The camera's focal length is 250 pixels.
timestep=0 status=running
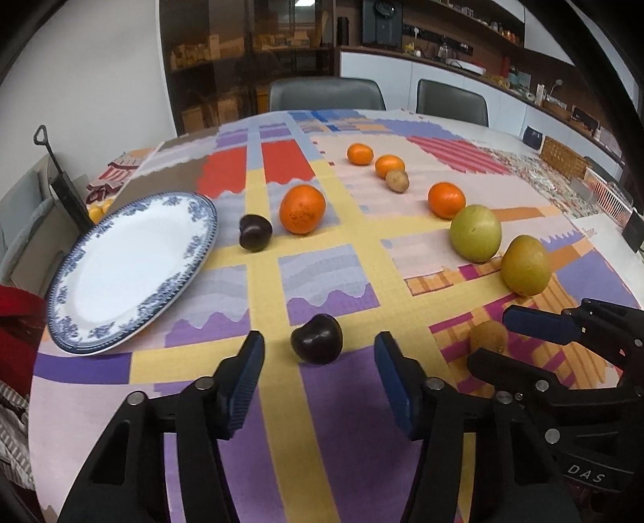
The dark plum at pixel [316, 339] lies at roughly 12.3 cm from the camera.
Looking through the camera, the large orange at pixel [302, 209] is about 18.7 cm away.
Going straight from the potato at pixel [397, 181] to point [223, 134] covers 42.4 cm.
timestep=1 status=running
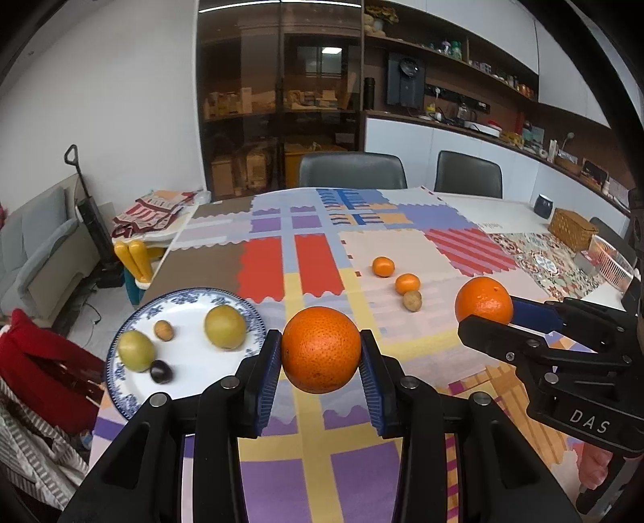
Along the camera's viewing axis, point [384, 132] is 106.2 cm out.
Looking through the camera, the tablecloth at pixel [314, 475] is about 16.1 cm away.
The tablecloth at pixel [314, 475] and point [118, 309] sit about 172.4 cm from each other.
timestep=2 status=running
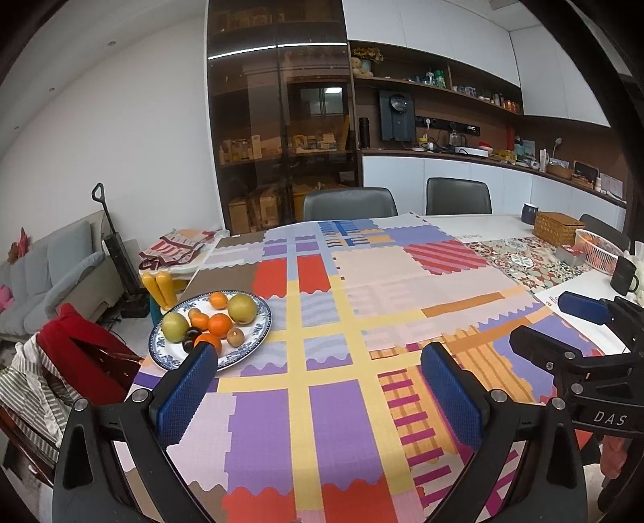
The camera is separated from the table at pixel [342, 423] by 23.1 cm.
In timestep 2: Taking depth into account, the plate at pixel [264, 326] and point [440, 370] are 31.4 cm apart.
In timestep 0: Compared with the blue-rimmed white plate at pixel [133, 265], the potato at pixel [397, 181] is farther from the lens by 6.2 cm.
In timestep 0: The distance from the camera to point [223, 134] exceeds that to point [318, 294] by 29.2 cm.
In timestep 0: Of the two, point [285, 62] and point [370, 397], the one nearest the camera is point [370, 397].
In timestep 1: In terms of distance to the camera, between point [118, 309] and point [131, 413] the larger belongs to point [118, 309].
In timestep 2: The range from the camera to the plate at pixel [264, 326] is 36.8 cm.
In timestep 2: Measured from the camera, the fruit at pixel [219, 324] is 34.7 cm away.
